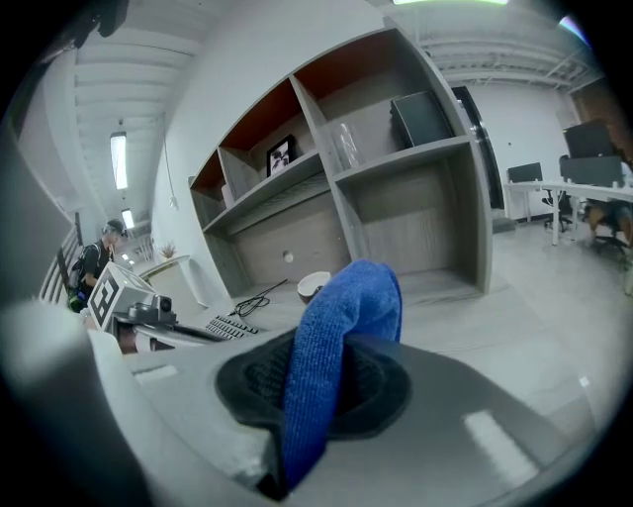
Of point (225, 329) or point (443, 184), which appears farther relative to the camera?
point (225, 329)

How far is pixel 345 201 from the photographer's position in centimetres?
29.2

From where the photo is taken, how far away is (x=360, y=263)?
107 millimetres

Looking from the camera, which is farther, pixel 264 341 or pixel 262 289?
pixel 262 289

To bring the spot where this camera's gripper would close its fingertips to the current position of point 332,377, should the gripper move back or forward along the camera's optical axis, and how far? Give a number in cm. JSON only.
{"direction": "back", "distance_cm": 3.6}

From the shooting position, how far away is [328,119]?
0.331m

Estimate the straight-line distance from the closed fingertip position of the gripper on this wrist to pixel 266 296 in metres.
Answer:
0.485

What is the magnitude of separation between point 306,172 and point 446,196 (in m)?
0.352

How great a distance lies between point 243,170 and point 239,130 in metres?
0.136

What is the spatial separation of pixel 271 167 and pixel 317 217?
0.223 metres

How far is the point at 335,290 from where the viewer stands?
0.091 metres

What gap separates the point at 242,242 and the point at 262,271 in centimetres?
17.1

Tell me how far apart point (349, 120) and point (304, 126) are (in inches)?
5.44

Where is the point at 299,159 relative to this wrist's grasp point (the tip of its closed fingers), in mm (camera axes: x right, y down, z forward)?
(-30, -243, 170)

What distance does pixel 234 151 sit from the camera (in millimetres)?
419

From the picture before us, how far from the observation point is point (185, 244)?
4.156ft

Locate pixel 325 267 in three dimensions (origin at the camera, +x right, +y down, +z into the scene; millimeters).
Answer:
(30, 53, 506)

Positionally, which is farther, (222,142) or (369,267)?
(222,142)

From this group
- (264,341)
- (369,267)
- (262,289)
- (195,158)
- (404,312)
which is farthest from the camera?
(195,158)

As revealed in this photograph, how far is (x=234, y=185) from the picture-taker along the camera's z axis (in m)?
0.414

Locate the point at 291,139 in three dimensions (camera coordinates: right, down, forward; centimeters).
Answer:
(-7.9, -34.5, 38.7)

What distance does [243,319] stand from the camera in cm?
41.5

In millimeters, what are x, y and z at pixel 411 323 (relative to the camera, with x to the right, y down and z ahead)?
(166, 124, 221)

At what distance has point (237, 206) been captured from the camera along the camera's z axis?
42.8cm

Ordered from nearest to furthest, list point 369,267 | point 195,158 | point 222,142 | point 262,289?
point 369,267, point 222,142, point 262,289, point 195,158

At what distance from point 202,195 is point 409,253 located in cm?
86.4

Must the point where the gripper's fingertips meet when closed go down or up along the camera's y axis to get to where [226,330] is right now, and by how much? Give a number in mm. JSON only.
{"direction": "down", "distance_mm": 151}
